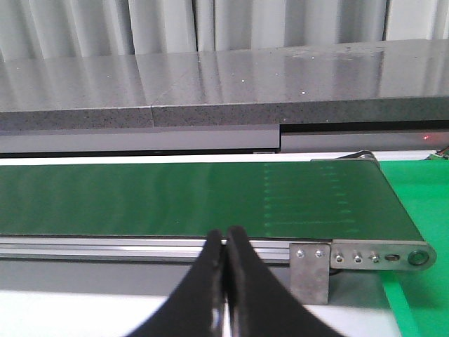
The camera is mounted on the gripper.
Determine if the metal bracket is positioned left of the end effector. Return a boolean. false
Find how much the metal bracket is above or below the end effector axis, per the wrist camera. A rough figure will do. down 0.11 metres
